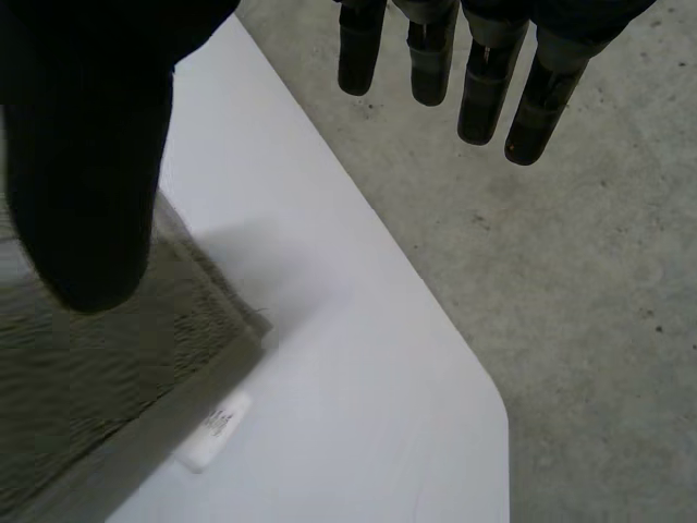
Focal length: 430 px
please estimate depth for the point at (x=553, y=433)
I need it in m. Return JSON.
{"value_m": 0.591}
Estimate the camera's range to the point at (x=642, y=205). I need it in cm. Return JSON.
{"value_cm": 48.7}
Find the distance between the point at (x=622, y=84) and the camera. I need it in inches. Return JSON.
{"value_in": 18.2}
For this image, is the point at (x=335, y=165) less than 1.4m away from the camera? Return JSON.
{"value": true}
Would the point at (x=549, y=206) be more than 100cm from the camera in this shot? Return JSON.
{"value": false}
